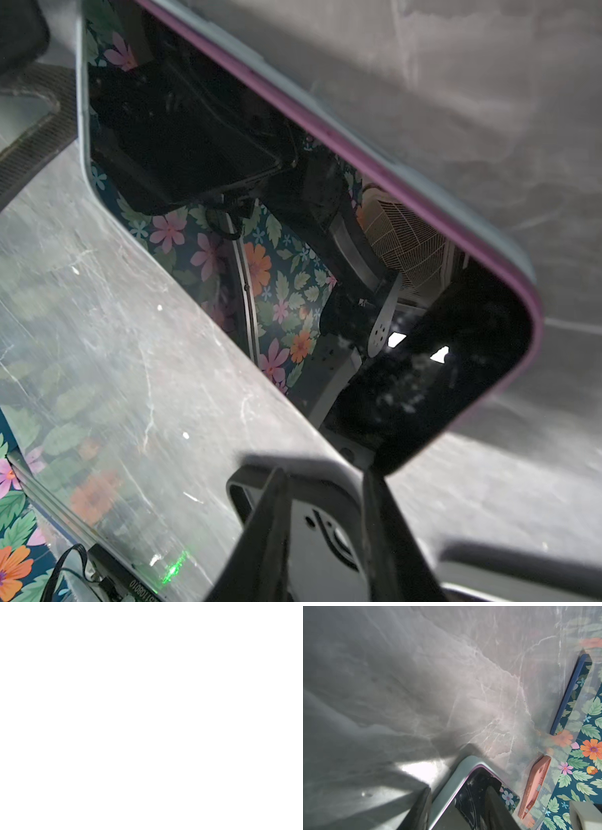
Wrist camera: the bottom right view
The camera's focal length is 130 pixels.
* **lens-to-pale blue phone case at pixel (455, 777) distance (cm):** 10.0
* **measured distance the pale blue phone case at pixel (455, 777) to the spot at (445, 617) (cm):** 9.7
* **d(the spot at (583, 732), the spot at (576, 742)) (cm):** 5.2
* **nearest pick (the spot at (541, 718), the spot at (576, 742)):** spot at (541, 718)
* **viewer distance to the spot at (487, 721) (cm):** 11.4
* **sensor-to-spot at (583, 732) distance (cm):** 58.0
